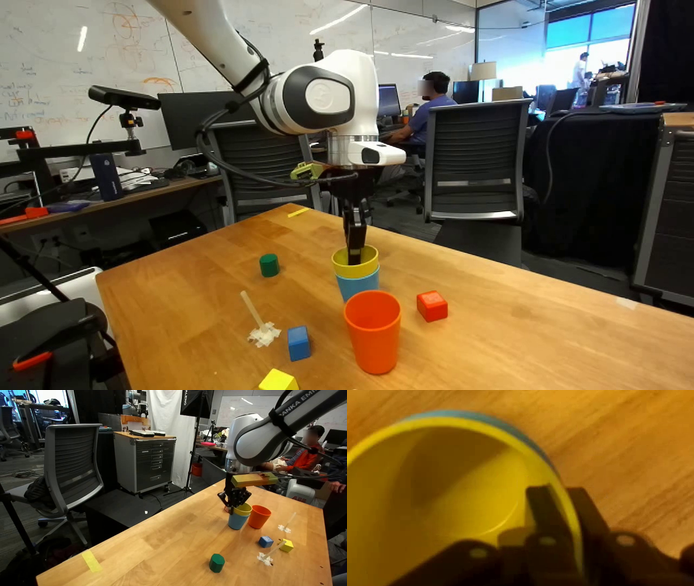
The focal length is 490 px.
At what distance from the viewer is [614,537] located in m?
0.13

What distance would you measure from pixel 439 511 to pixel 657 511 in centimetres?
10.5

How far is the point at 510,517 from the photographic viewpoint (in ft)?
0.75

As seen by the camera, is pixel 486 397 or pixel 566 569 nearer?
pixel 566 569

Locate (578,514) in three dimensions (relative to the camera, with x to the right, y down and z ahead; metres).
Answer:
(0.017, 0.008, 0.149)

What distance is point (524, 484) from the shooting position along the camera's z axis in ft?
0.72

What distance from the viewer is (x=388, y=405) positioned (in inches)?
9.20

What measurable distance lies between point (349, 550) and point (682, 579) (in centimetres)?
11.0

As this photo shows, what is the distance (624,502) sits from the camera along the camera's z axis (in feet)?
0.81

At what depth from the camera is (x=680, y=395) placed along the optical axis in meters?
0.23

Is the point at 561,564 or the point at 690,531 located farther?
the point at 690,531

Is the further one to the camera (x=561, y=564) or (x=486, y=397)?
(x=486, y=397)

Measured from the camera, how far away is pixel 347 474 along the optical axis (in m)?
0.15

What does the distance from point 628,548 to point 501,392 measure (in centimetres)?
12.4

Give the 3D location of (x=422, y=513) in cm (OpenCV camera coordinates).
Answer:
(-4.4, 1.1, 21.9)

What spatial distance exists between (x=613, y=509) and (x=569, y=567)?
13.5cm

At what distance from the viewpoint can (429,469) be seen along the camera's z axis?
8.33 inches

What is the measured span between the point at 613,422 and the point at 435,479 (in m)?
0.09

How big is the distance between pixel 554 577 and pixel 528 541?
1.01 inches

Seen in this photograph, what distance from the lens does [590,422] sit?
23.4cm

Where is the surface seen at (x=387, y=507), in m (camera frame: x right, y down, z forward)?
(-0.054, 0.008, 0.196)
